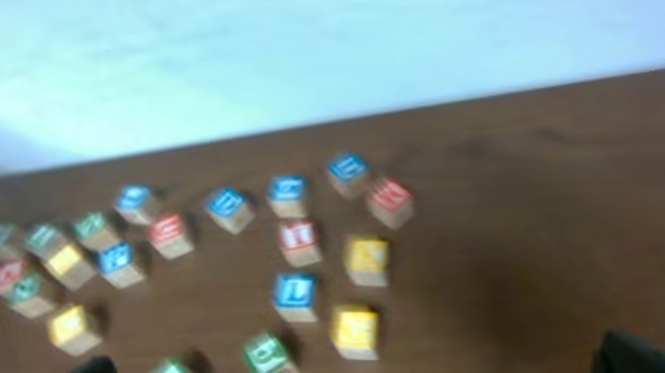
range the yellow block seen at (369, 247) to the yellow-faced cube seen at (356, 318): 0.07 m
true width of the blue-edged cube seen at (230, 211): 0.05 m
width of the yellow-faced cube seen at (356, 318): 0.04 m
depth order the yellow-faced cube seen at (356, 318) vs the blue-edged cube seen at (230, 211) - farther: the blue-edged cube
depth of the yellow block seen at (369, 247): 0.43 m
